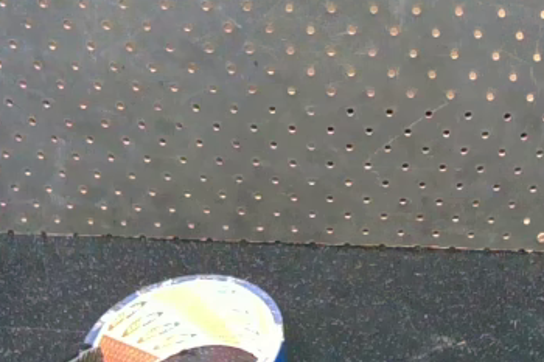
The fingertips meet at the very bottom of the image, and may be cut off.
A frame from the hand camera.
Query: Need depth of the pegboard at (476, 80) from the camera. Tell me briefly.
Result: Roughly 0.324 meters.
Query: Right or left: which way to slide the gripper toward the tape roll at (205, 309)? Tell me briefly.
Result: Hmm, left.
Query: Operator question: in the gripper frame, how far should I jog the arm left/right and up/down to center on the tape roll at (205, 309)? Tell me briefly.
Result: Shift 0.081 meters to the left and 0.115 meters down.
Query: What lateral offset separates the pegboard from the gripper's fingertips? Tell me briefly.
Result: My estimate is 0.077 meters to the right.
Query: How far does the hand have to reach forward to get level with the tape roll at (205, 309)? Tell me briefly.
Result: The tape roll at (205, 309): 0.143 meters.
